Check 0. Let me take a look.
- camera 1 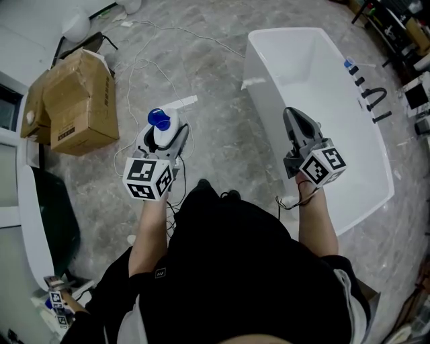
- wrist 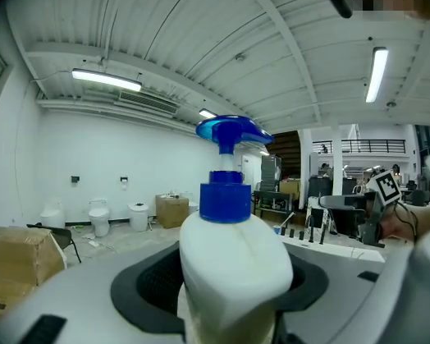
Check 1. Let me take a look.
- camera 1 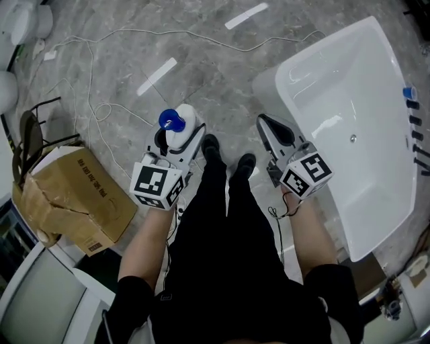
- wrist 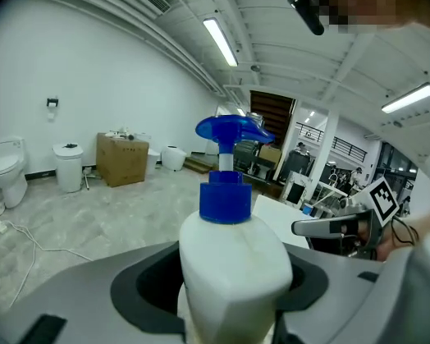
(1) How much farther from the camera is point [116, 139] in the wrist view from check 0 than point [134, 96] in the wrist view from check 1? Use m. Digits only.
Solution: 0.59
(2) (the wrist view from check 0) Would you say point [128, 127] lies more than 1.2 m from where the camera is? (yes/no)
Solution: yes
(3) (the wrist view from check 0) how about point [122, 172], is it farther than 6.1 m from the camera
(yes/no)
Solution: no
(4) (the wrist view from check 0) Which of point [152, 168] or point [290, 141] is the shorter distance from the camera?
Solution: point [152, 168]
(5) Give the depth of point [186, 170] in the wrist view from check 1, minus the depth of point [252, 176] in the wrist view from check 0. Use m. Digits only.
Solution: -2.94
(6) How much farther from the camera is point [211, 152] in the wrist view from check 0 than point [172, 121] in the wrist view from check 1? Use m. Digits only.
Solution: 1.47
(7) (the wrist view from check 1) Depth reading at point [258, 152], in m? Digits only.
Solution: 3.37
